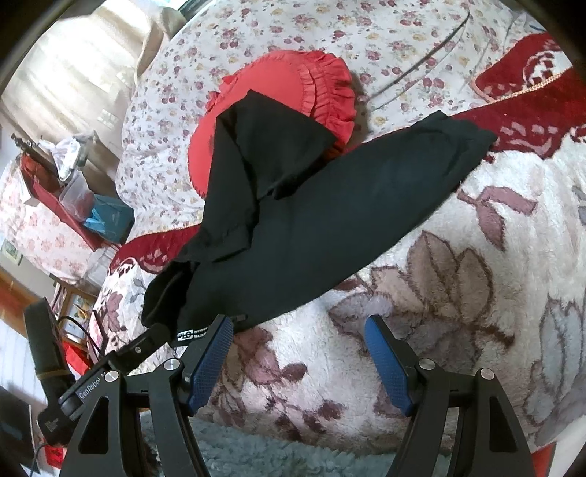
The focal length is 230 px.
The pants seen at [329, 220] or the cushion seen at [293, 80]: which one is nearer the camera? pants
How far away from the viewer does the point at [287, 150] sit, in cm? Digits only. 30.4
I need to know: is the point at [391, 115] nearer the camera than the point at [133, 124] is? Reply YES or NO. YES
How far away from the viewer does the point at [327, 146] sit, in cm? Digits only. 28.5
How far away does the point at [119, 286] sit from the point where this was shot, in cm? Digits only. 50.6
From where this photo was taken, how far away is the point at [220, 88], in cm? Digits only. 41.5
